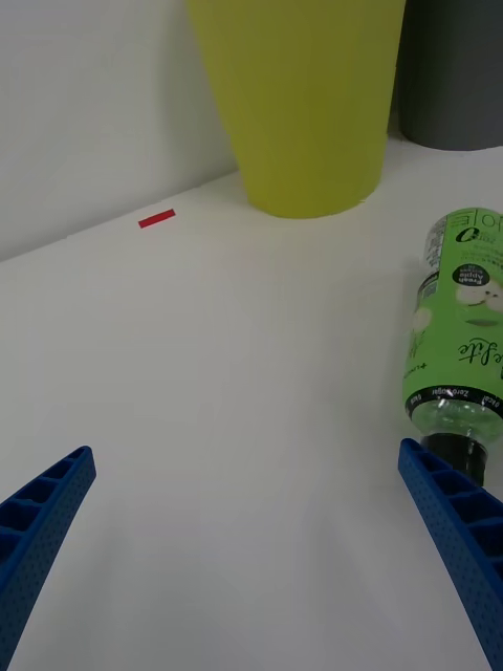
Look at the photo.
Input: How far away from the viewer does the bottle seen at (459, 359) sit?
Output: 223 mm
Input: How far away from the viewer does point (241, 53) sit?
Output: 332 mm
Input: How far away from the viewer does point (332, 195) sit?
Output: 426 mm
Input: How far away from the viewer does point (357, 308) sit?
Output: 344 mm
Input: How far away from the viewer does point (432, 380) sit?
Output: 226 mm
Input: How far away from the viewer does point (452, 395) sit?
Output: 218 mm
